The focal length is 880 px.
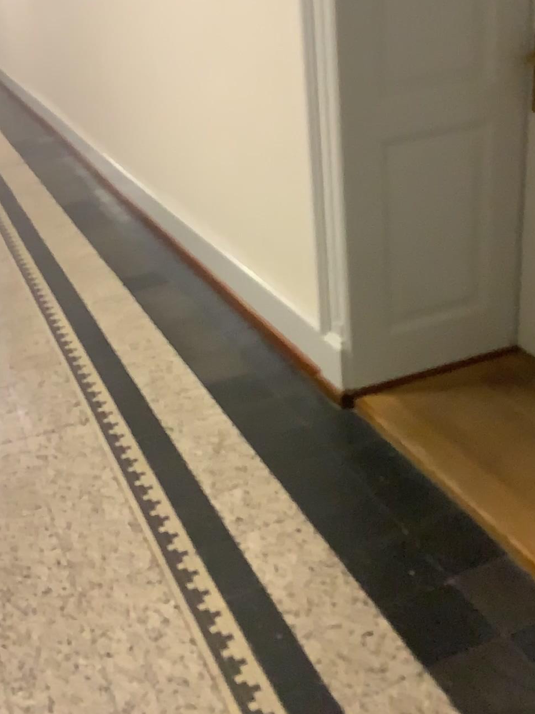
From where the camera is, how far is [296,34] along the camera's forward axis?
104 inches

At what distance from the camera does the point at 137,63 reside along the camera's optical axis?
172 inches

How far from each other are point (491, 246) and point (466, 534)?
997 mm

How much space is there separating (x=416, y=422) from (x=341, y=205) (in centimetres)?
68

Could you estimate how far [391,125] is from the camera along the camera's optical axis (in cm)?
244

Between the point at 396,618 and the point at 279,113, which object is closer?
the point at 396,618

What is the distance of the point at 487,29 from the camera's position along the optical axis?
2.46 meters

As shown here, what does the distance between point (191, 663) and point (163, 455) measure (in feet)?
2.71

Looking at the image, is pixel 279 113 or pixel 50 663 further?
pixel 279 113

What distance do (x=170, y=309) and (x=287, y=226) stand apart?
32.0 inches

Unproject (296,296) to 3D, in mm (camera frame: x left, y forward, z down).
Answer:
(-101, 3087, -212)

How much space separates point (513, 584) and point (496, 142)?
1313 millimetres

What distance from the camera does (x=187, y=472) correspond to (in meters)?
2.56

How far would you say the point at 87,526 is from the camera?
2.37 m

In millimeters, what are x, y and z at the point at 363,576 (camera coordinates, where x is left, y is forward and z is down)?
(-226, 2114, 518)

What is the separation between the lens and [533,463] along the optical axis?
2392 mm

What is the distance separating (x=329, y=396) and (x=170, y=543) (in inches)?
31.4

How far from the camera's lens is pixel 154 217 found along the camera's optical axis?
16.0 feet

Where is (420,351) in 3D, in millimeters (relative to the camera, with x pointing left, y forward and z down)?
(-493, 2816, -19)

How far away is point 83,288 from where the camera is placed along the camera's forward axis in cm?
393
